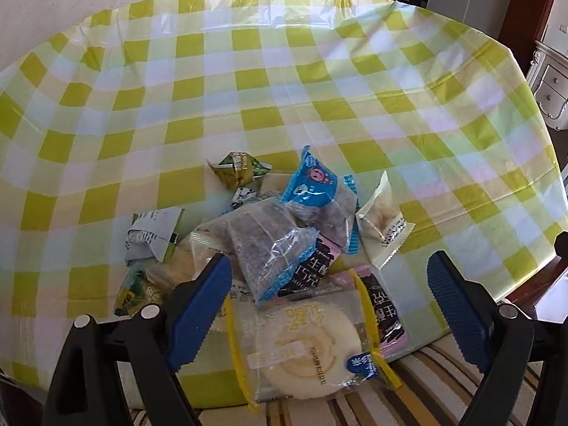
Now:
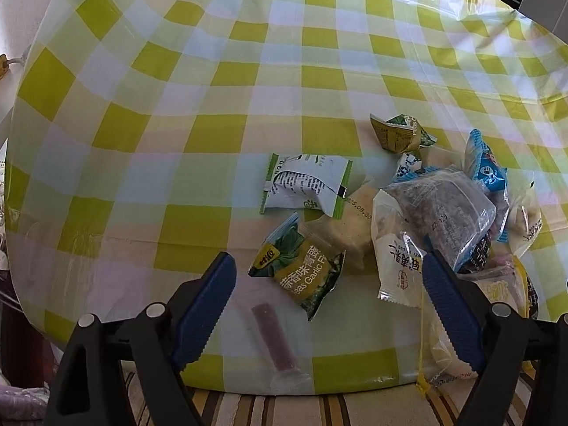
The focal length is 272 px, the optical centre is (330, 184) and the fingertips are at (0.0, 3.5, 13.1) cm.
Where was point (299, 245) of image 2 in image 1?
[142, 288]
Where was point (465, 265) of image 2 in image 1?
[285, 288]
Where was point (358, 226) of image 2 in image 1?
[185, 265]
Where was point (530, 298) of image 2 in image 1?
[380, 311]
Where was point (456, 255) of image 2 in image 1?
[256, 282]
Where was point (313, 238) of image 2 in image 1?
[155, 280]
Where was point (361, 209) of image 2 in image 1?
[187, 250]
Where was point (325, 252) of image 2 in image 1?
[162, 290]
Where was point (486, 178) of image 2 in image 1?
[298, 198]
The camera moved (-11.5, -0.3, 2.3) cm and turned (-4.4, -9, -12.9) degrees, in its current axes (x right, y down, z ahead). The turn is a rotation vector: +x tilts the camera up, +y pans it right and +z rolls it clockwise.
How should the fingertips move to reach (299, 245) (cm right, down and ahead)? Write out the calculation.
Same point in image 1: (142, 288)
Lens distortion: too large to triangulate
Depth ≈ 17.0 cm
Right of the camera ≈ -2.0 cm
Down from the camera ≈ 4.0 cm
From the fingertips = (right, down, depth) - fingertips = (-2.0, 4.0, 17.0) - (0.0, 3.5, 13.1) = (-2.0, 0.5, 3.9) cm
Between the fingers? no
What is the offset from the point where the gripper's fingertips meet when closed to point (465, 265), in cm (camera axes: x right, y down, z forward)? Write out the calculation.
Same point in image 1: (285, 288)
Lens distortion: too large to triangulate
Depth ≈ 17.5 cm
Right of the camera ≈ 9.9 cm
Down from the camera ≈ 6.0 cm
From the fingertips = (right, down, depth) - fingertips = (9.9, 6.0, 17.5) - (0.0, 3.5, 13.1) = (9.9, 2.5, 4.4) cm
Between the fingers? no
